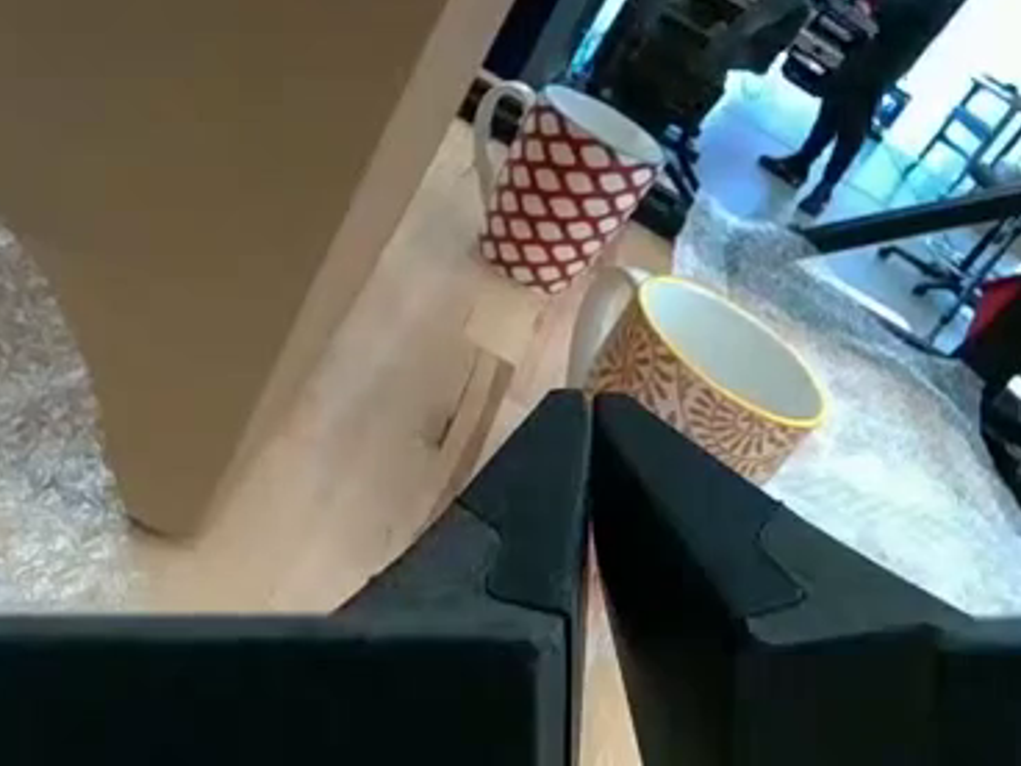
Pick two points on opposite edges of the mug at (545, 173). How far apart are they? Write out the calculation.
Actual size ~ 11.3 cm
Opposite edges: (488, 260), (594, 101)
Size in pixels = sqrt((594 - 488)**2 + (260 - 101)**2) = 191 px
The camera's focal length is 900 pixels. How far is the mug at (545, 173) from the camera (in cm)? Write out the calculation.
Distance = focal length * actual size / size in pixels = 900 * 11.3 / 191 = 53.2 cm
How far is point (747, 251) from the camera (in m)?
0.793
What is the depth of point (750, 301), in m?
0.698
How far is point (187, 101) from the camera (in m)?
0.208
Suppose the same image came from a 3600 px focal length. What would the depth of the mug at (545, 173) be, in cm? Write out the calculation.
Distance = focal length * actual size / size in pixels = 3600 * 11.3 / 191 = 213.0 cm
